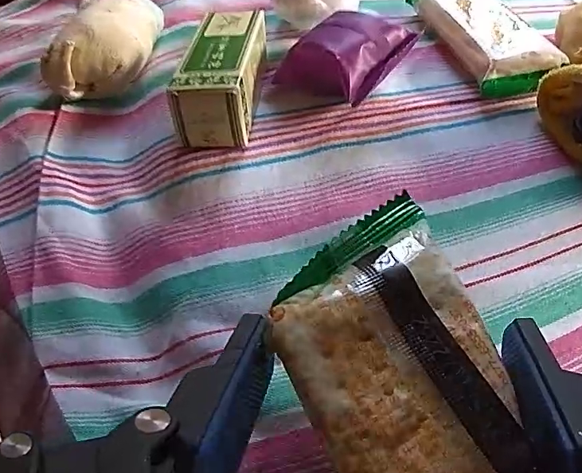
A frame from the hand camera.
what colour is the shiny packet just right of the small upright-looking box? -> it's purple.
How far is the striped cloth at (135, 213) from where the picture was taken? No need to be exact. Don't use digits. -> Nineteen centimetres
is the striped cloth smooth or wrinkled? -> it's wrinkled, with soft folds running through it.
Could you estimate how far the cracker packet at (414, 424) is from the camera? No need to be exact. Don't use digits. -> Nine centimetres
For the log: distance between the cracker packet at (414, 424) and pixel (563, 450)? No need to be exact. Don't use digits. -> Three centimetres
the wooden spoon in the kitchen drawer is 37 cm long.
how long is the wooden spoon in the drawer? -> 37 cm
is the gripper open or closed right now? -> it's partly open, with its fingers on either side of a packet.
